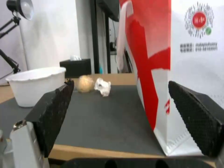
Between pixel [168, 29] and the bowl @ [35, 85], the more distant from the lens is the bowl @ [35, 85].
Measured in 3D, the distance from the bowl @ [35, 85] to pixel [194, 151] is 49.4 centimetres.
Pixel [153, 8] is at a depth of 21.0 centimetres.
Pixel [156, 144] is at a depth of 25.3 centimetres.
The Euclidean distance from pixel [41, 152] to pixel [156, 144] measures 24.1 centimetres.
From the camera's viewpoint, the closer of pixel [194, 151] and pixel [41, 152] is pixel [41, 152].
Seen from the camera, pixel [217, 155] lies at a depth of 7.3 centimetres.
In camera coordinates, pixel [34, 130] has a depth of 6.8 centimetres.
